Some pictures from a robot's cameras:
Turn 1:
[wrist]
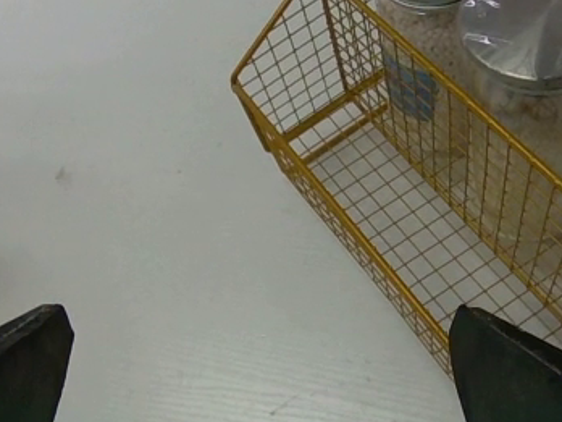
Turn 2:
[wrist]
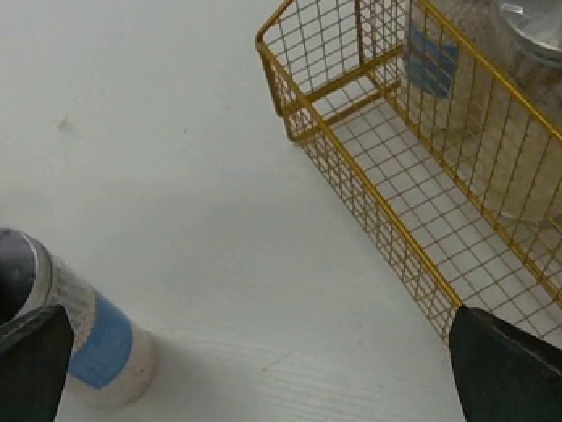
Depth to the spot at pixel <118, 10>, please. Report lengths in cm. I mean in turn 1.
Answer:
~60.0 centimeters
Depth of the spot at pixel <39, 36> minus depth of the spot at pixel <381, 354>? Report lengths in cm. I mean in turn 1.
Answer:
~22.1 centimeters
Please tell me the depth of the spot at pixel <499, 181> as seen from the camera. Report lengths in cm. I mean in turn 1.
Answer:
~31.5 centimeters
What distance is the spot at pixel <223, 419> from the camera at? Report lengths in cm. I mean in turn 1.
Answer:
~40.2 centimeters
